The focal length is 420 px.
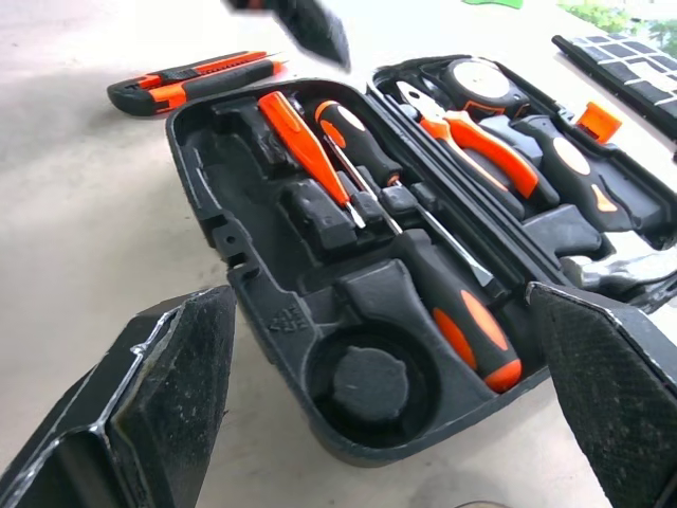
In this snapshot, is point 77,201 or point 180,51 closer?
point 77,201

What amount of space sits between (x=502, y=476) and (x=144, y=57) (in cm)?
39.1

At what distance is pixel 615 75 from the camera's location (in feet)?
1.35

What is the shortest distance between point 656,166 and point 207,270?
0.37m

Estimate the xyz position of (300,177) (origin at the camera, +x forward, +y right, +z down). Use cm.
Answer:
(26.3, -2.1, -5.0)

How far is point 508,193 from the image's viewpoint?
25.1cm

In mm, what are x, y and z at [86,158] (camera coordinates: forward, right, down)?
(271, -162, -65)

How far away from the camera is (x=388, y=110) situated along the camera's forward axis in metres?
0.29

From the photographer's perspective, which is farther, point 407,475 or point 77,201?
point 77,201

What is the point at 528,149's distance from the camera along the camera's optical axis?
28.6 centimetres

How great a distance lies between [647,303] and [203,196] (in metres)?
0.24

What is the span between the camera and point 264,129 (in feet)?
0.89

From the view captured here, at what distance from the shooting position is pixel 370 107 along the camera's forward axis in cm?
29.0

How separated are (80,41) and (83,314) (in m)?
0.28

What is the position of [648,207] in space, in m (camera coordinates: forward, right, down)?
(0.270, 0.206, -0.032)

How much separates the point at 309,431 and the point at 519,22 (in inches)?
20.83

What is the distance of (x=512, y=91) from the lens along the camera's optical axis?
322 millimetres

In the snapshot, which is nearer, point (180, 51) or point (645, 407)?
point (645, 407)

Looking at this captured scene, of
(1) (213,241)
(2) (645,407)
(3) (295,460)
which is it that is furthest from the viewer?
(1) (213,241)

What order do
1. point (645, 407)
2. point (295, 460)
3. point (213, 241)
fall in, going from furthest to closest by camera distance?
point (213, 241) → point (295, 460) → point (645, 407)

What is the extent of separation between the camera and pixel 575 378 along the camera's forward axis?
80 mm

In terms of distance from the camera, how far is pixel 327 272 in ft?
0.73

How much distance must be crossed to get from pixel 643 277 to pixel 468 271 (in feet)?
0.33
